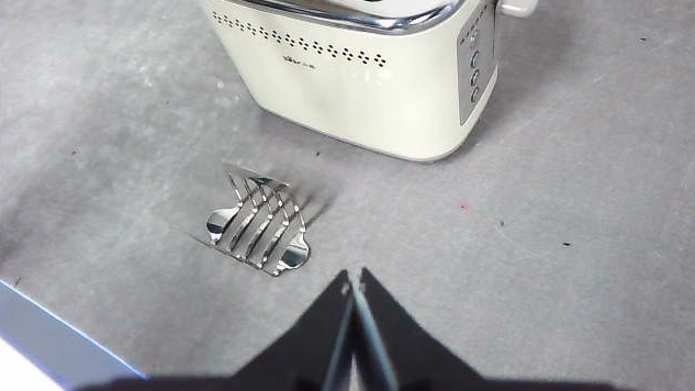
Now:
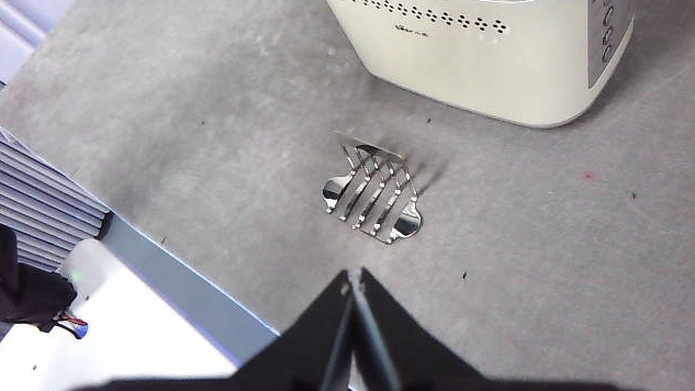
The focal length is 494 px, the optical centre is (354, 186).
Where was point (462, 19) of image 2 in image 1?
[346, 52]
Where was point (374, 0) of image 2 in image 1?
[262, 30]
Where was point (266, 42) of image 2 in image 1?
[150, 72]
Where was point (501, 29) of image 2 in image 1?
[381, 63]
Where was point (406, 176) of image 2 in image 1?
[295, 207]
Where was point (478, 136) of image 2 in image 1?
[364, 169]
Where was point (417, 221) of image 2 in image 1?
[305, 252]
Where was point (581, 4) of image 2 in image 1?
[450, 44]
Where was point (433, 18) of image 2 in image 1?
[319, 50]
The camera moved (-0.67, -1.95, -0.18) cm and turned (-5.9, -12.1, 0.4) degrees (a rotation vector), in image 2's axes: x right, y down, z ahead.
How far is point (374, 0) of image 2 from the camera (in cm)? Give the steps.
Same point in image 1: (262, 30)
Lens distortion: small
With the camera's turn undone = (262, 30) rotated by (5.9, 12.1, -0.4) degrees = (365, -25)
Parallax in y = -25 − 0 = -25 px
Pixels from centre = -25 − 186 = -211 px
Depth = (focal length × move down − pixels from centre × move ahead) ÷ parallax = (494 × (-1.95) − (-211) × (-0.18)) ÷ (-25) = (-963.3 − 37.98) ÷ (-25) = -1001.28 ÷ (-25) = 40.1 cm
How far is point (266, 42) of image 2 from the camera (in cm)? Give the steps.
Same point in image 1: (150, 72)
Lens distortion: small
With the camera's turn undone = (150, 72) rotated by (5.9, 12.1, -0.4) degrees = (259, 27)
Parallax in y = 27 − 42 = -15 px
Pixels from centre = 27 − 186 = -159 px
Depth = (focal length × move down − pixels from centre × move ahead) ÷ parallax = (494 × (-1.95) − (-159) × (-0.18)) ÷ (-15) = (-963.3 − 28.62) ÷ (-15) = -991.92 ÷ (-15) = 66.1 cm
